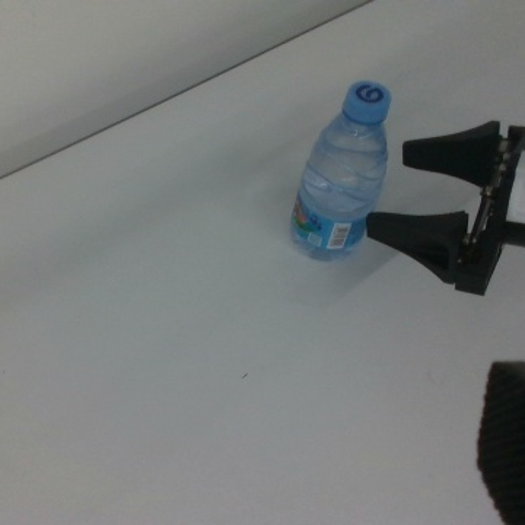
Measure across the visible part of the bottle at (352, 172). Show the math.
Real size: about 5.8 cm
Edges: (309, 158), (381, 182)
Apparent size = sqrt((381 - 309)^2 + (182 - 158)^2) = 76 px
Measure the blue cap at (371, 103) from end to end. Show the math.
Real size: about 3.0 cm
Edges: (346, 95), (387, 109)
Apparent size = sqrt((387 - 346)^2 + (109 - 95)^2) = 43 px
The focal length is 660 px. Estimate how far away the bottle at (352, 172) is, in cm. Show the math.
Distance from the camera = focal length * real size / apparent size = 660 * 5.8 / 76 = 50.4 cm
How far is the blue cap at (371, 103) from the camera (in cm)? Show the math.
Distance from the camera = focal length * real size / apparent size = 660 * 3.0 / 43 = 46.0 cm
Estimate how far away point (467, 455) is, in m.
0.476
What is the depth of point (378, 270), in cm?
56.9
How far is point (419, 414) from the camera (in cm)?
49.3
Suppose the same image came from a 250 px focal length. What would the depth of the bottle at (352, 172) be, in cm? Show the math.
Distance from the camera = focal length * real size / apparent size = 250 * 5.8 / 76 = 19.1 cm
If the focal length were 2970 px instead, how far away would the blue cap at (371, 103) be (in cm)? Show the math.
Distance from the camera = focal length * real size / apparent size = 2970 * 3.0 / 43 = 207.2 cm
